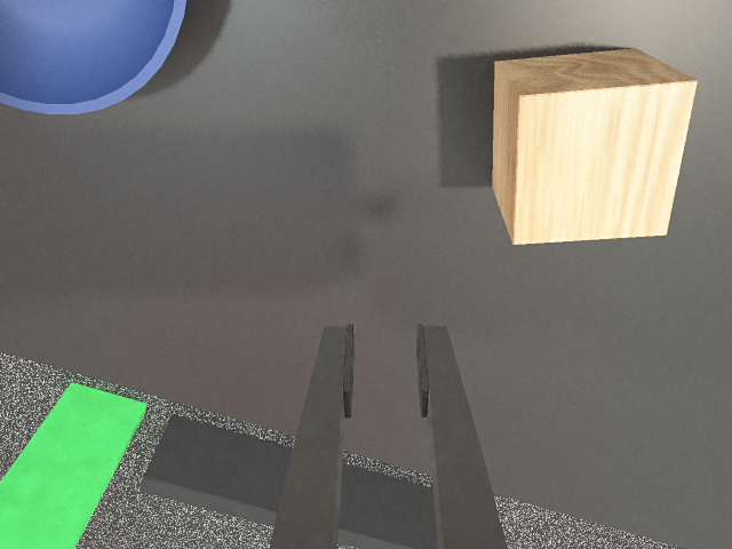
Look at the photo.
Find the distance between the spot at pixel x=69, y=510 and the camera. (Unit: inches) 47.2 in.
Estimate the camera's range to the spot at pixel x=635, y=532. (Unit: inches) 11.4 in.
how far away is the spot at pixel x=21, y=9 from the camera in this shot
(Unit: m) 0.167 m.
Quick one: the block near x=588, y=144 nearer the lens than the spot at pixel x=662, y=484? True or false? True.
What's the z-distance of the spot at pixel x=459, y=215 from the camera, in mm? 200 mm.
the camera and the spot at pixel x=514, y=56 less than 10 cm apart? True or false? False.
